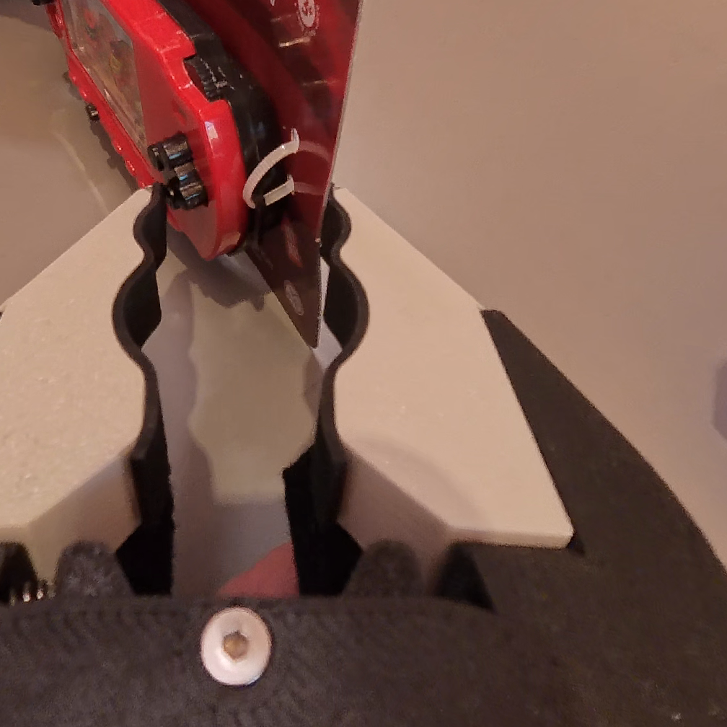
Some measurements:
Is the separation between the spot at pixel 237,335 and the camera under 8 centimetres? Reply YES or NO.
NO

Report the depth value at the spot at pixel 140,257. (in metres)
0.097 metres

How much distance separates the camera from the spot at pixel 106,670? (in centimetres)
5.1 centimetres

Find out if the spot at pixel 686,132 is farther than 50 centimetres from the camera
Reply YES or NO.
NO

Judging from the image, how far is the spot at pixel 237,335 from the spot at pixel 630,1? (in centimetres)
21.6 centimetres

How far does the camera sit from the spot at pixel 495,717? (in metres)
0.055 metres

